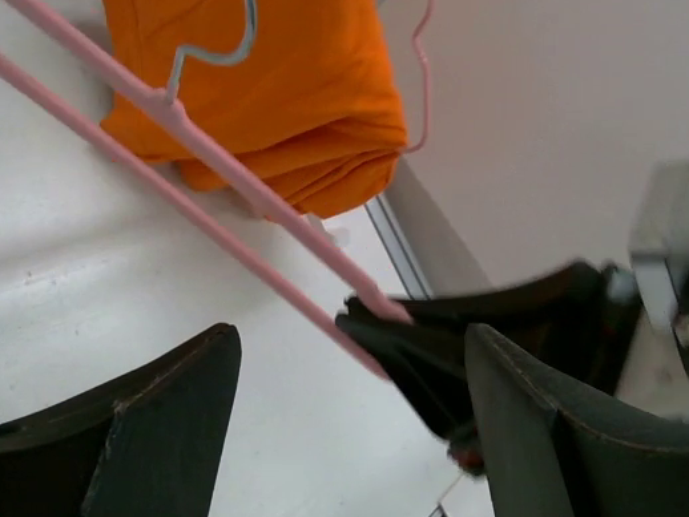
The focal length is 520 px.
In terms of distance to the camera, between the spot at pixel (208, 178) and the spot at pixel (377, 180) the larger belongs to the spot at pixel (208, 178).
The distance separating the spot at pixel (53, 219) and the spot at pixel (377, 180) is roughly 0.273 m.
From where the picture was taken, the spot at pixel (93, 355) is about 0.434 m away.
From the viewpoint of this photo, the spot at pixel (386, 330) is 0.230 m away.
The spot at pixel (474, 503) has a depth from the camera of 0.630 m.
